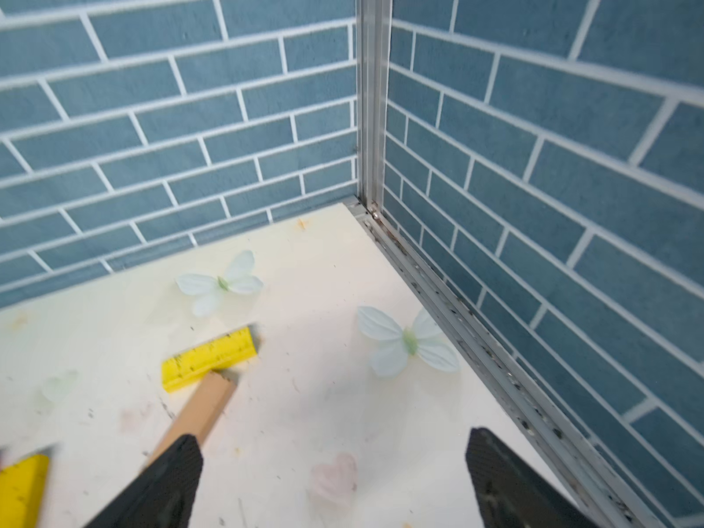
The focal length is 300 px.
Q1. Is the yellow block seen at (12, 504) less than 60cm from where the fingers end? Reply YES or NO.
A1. YES

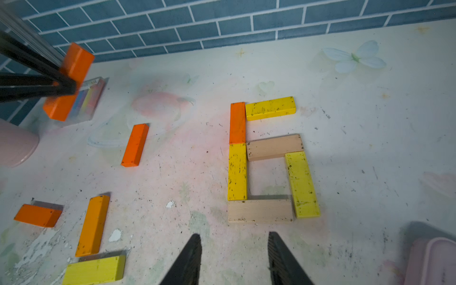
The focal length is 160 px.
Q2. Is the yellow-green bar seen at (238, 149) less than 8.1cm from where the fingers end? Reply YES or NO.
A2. NO

